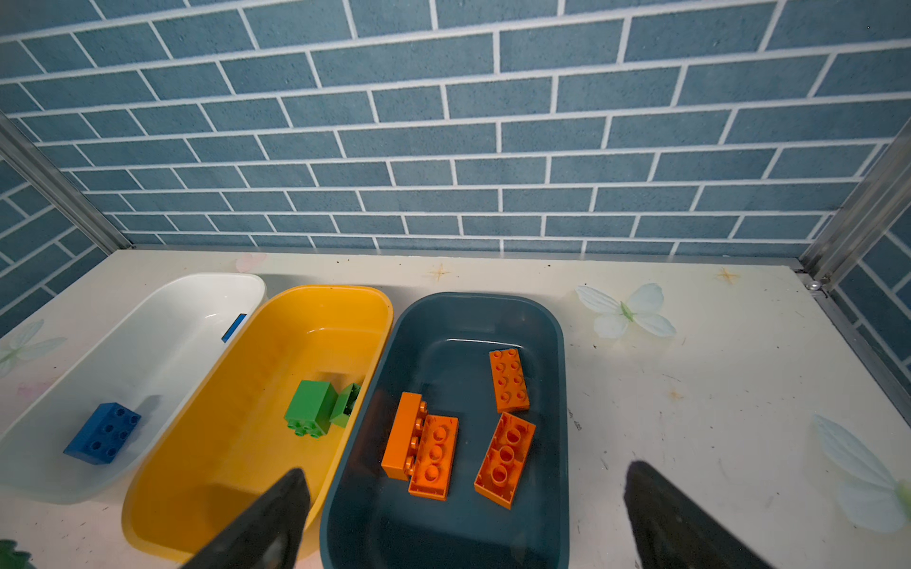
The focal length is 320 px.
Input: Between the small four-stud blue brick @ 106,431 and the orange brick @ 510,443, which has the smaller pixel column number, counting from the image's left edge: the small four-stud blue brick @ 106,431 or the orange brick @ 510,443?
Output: the small four-stud blue brick
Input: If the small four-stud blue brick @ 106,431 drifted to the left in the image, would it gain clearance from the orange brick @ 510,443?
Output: yes
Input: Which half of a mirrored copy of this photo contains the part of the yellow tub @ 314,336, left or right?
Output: right
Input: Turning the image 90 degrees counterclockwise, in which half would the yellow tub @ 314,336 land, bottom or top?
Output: bottom
